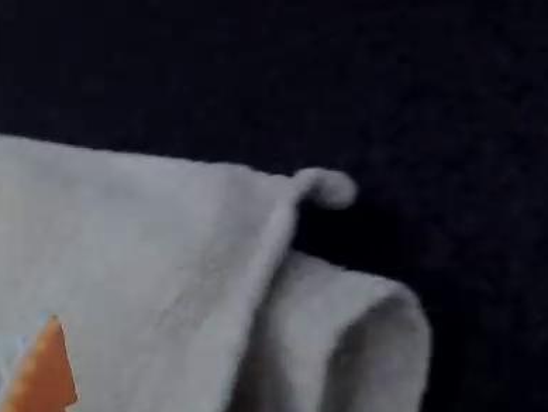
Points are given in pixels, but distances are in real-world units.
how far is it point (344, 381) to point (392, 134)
3 in
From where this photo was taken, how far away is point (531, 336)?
7 in
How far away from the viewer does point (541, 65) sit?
8 in
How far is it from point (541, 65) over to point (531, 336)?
3 in
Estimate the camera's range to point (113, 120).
10 in
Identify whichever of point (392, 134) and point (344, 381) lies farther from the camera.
point (392, 134)
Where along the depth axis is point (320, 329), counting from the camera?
6 in
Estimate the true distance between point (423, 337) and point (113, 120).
5 in
